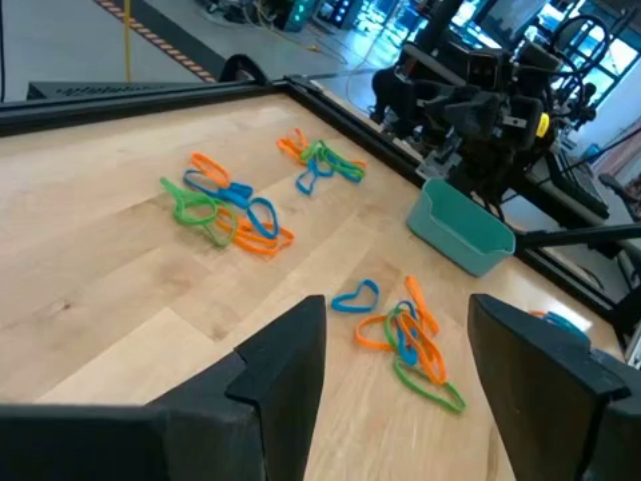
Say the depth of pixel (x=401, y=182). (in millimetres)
739
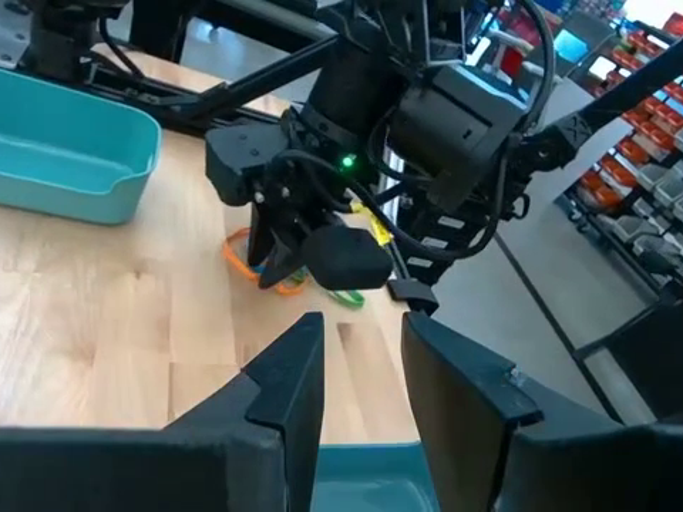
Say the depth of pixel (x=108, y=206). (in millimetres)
349
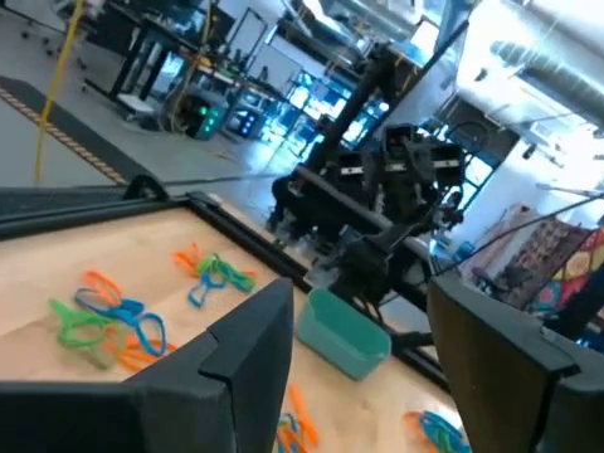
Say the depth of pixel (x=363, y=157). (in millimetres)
615
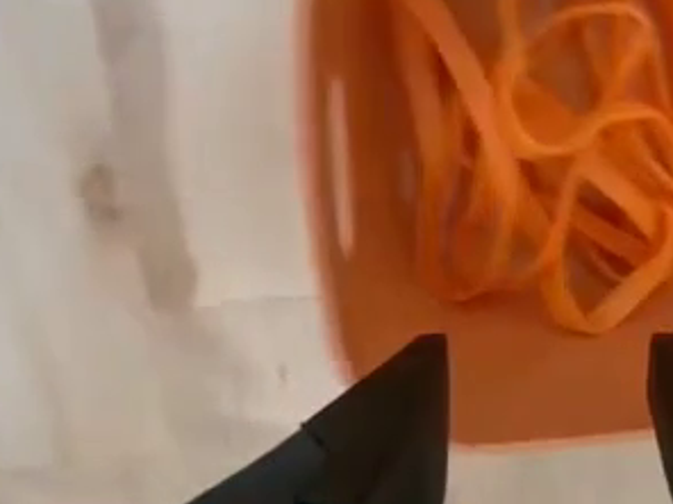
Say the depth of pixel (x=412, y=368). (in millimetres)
92
